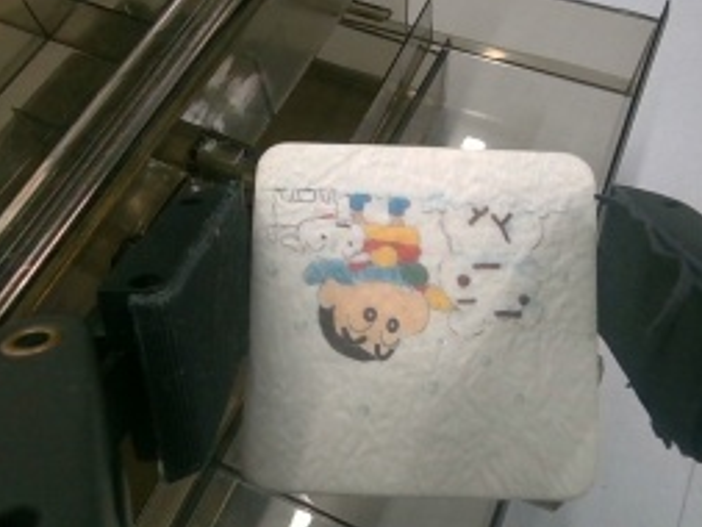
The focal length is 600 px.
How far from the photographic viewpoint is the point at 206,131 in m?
0.118

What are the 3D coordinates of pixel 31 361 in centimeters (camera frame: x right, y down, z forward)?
(-3.4, 1.1, 6.6)

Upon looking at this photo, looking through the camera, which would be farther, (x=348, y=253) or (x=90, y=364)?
(x=348, y=253)

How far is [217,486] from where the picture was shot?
0.570 ft

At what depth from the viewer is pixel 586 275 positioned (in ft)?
0.290

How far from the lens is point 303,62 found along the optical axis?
0.476ft

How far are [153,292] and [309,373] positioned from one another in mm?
28

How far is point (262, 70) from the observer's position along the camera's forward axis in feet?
0.427

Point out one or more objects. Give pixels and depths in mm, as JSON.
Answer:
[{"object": "white square cartoon card", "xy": [425, 320], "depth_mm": 87}]

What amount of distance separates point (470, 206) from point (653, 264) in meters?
0.027

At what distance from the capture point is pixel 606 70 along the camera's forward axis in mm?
174

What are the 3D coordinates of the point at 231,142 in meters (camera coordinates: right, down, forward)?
(-0.022, -0.023, 0.116)

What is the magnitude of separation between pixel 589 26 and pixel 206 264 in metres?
0.137

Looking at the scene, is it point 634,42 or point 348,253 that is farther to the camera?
point 634,42

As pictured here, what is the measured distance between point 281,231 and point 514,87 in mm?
170

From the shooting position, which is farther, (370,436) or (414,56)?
(414,56)

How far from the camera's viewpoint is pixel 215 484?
174mm

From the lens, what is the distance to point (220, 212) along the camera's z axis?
0.087m
